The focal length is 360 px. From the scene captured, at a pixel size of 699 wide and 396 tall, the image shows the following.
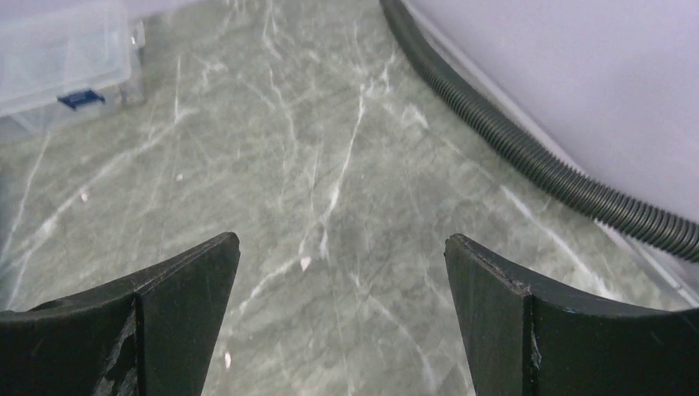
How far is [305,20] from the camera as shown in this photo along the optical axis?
15.98 inches

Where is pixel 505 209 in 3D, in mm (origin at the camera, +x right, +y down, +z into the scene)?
(109, 9, 260)

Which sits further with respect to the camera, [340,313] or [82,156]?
[82,156]

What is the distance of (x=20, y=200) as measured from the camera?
0.289 meters

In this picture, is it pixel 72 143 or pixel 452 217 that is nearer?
pixel 452 217

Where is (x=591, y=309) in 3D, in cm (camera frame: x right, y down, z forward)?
(4.5, 2.2, 6.8)

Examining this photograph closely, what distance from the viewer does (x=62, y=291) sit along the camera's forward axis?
0.243 metres

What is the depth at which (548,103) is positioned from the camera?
31.3 cm

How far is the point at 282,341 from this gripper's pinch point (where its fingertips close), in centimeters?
10.6

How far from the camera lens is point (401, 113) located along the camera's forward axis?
1.042ft

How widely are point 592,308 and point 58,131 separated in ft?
1.392

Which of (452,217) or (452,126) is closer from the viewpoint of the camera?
(452,217)

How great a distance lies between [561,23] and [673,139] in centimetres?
11.4

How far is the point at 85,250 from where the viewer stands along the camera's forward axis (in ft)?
0.854

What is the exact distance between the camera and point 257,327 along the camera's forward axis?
0.224 metres

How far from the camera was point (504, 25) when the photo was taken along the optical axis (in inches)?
12.85

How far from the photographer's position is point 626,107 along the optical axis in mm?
250

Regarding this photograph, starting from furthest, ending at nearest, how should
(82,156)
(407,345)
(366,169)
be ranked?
(82,156), (366,169), (407,345)

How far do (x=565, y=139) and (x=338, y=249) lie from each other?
8.67 inches

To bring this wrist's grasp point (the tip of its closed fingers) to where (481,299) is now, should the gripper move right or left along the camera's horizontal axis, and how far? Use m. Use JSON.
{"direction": "right", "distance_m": 0.043}

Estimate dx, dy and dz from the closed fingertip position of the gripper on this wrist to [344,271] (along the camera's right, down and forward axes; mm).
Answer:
(-2, 32, 91)

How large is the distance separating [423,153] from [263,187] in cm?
13.1

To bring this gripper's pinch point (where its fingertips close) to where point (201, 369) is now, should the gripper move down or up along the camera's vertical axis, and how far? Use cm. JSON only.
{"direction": "down", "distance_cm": 3.7}

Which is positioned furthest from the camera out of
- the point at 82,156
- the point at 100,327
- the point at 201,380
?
the point at 82,156

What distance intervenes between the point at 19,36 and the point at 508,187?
47.4 centimetres

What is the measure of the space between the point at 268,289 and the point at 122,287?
15.4 cm

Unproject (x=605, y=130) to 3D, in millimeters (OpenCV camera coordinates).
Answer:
(192, -50, 272)
